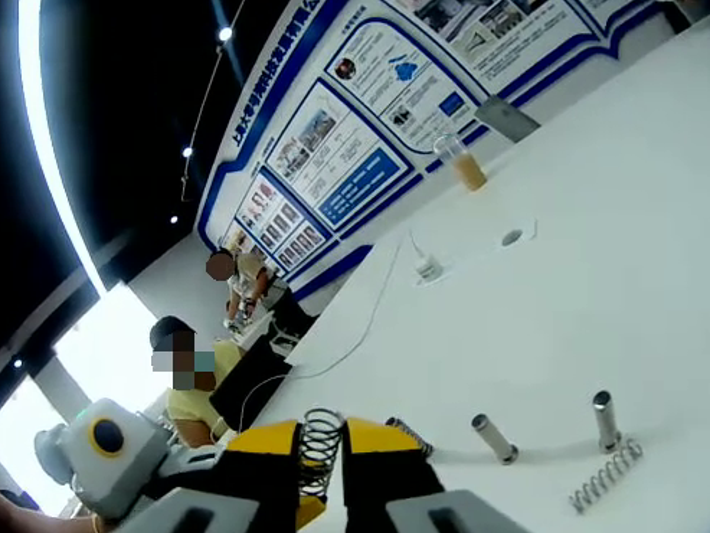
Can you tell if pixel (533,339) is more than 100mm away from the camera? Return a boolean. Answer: true
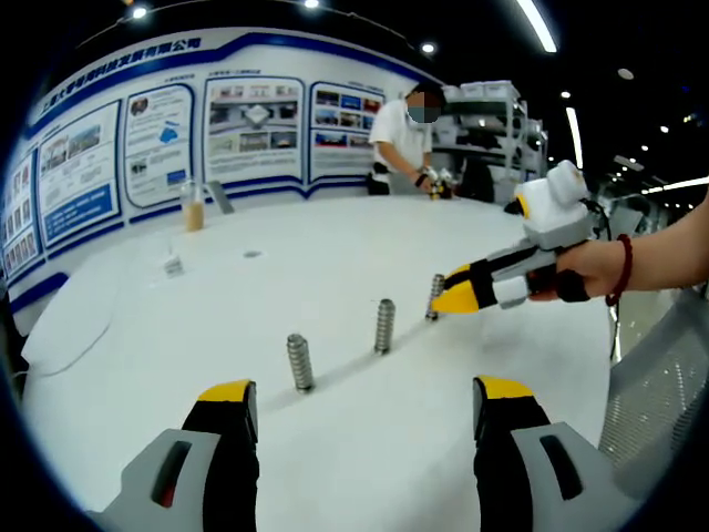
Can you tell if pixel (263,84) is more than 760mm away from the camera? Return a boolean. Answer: true
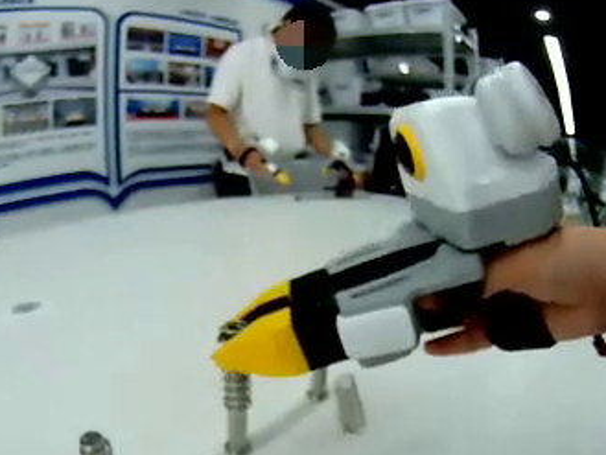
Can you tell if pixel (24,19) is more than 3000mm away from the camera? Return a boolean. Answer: false
